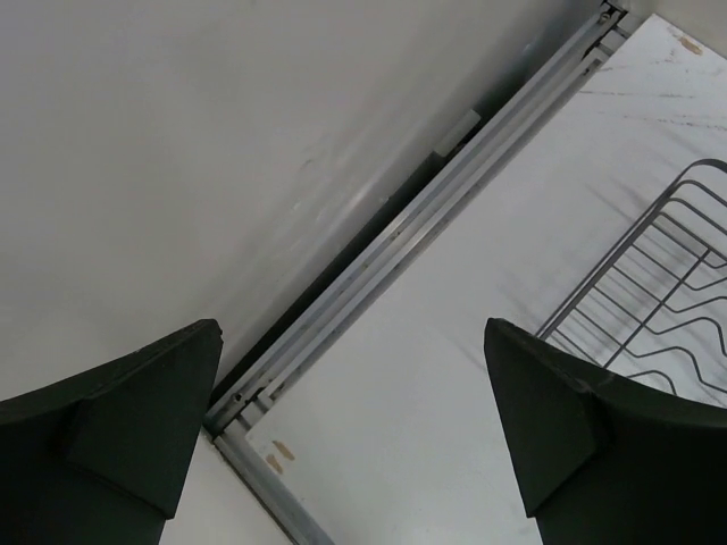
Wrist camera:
1. Which one's further back, the point at (x=260, y=346) or the point at (x=326, y=514)? Format: JSON
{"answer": "point at (x=260, y=346)"}
2. Compute the depth of the point at (x=514, y=110) in camera coordinates. Measure in cm. Format: JSON
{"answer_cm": 54.9}
3. Please report the distance between the lens and the point at (x=631, y=105). Measure in cm. Format: JSON
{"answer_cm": 50.6}
4. Camera distance of the point at (x=481, y=463)? Measure in cm. Format: JSON
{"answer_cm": 47.1}
5. Can you tell how far the point at (x=669, y=279) is from the camera? Measure in cm. Format: JSON
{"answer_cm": 46.8}
6. Estimate how far from the lens the point at (x=322, y=484) is. Measure in cm. Format: JSON
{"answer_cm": 49.6}
